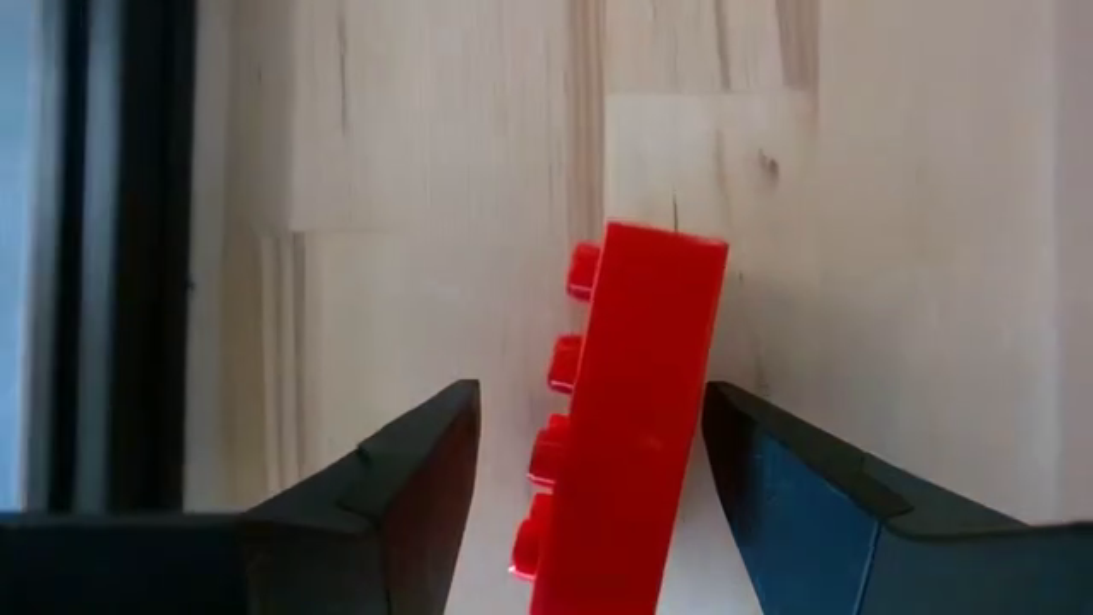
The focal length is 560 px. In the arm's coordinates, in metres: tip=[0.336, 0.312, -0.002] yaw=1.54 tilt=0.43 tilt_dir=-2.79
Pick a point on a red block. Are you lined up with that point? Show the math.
Red block: at (636, 393)
Going straight down, the gripper lands at: (601, 409)
Offset right in the picture ≈ 0.008 m
Offset up in the picture ≈ 0.005 m
Picture right, in the arm's axes = (cos(yaw), sin(yaw)) = (cos(1.54), sin(1.54)) = (0.031, 1.000)
Picture up, in the arm's axes = (-sin(yaw), cos(yaw)) = (-1.000, 0.031)
Move = offset right × picture right + offset up × picture up = 0.008 × (0.031, 1.000) + 0.005 × (-1.000, 0.031) = (-0.005, 0.008) m
Target = tip + move = (0.336, 0.312) + (-0.005, 0.008) = (0.331, 0.320) m
Length of the move = √((-0.005)² + 0.008²) = 0.009 m
Lined up (within 0.02 m)? 0.009 < 0.02, so yes
